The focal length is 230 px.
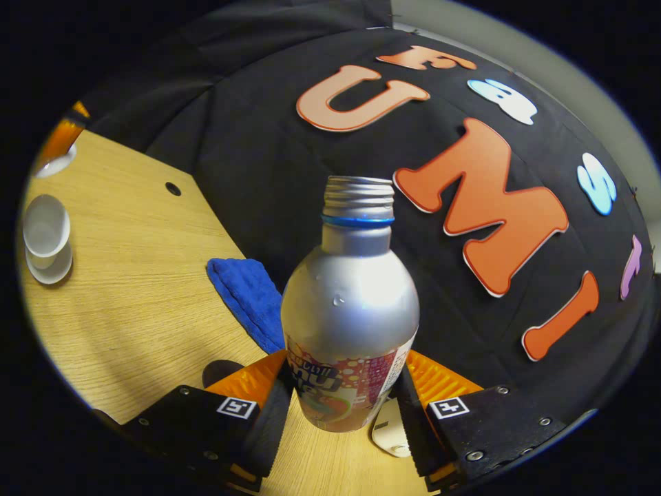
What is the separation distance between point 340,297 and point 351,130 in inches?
19.53

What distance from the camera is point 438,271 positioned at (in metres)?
0.40

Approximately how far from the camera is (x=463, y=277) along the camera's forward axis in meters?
0.39

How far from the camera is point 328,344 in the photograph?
7.5 centimetres

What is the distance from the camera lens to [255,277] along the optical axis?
0.41m

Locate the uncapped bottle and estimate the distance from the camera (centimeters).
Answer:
(351, 310), 7.5 centimeters

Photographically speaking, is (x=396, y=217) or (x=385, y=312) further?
(x=396, y=217)

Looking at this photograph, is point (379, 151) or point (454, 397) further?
point (379, 151)

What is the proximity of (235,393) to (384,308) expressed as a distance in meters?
0.09

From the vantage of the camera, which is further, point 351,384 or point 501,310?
point 501,310

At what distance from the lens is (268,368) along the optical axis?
0.11 meters

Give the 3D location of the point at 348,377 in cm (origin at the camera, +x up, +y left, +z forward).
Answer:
(-6.2, -0.7, 7.8)

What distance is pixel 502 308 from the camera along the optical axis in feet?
1.15

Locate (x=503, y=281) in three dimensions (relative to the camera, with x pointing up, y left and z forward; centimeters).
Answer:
(-7.7, -36.0, 35.3)

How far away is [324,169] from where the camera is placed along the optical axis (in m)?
0.47

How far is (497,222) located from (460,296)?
194 millimetres

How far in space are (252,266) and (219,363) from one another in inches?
9.51

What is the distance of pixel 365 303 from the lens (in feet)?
0.25

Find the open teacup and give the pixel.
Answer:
(46, 227)
